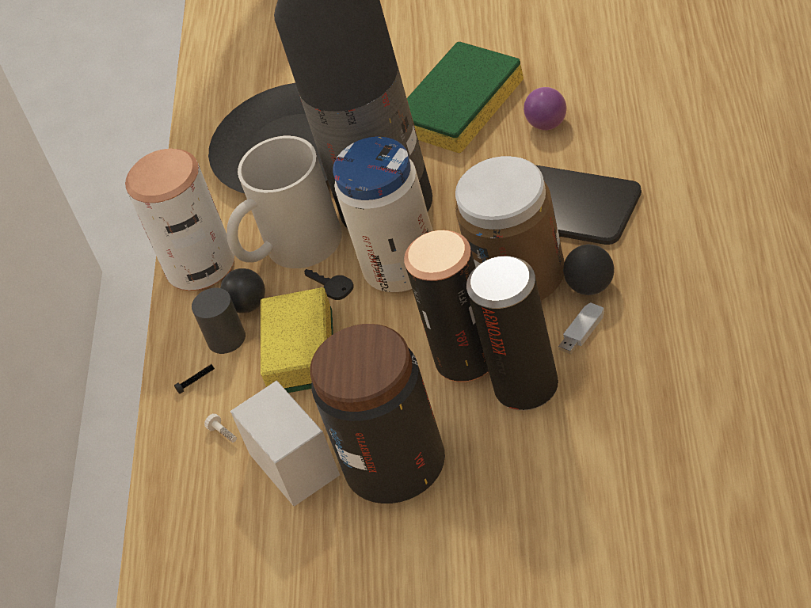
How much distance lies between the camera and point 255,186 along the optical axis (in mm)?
1550

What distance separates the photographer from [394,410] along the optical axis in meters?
1.281

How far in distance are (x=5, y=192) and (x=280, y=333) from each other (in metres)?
0.836

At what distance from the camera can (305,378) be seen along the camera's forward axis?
4.756 feet

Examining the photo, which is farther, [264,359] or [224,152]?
[224,152]

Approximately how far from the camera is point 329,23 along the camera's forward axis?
1390mm

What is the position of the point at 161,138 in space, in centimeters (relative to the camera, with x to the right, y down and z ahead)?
(-38.1, -25.7, 269.5)

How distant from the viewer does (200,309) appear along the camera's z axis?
4.865 ft

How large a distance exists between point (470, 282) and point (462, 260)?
26mm

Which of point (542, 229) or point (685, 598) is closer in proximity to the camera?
point (685, 598)

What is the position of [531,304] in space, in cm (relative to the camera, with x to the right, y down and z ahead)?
(9.6, 0.0, 131.5)

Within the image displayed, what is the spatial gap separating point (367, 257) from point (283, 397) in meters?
0.167

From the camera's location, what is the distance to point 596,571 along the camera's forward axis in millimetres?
1284

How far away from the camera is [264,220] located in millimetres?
1523

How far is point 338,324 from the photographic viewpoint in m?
1.503

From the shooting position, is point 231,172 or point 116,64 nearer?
point 231,172

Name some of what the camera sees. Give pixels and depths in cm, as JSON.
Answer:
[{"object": "jar", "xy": [381, 208], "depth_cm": 143.2}, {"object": "box", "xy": [285, 442], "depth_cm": 134.9}]

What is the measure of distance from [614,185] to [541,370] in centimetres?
24.4
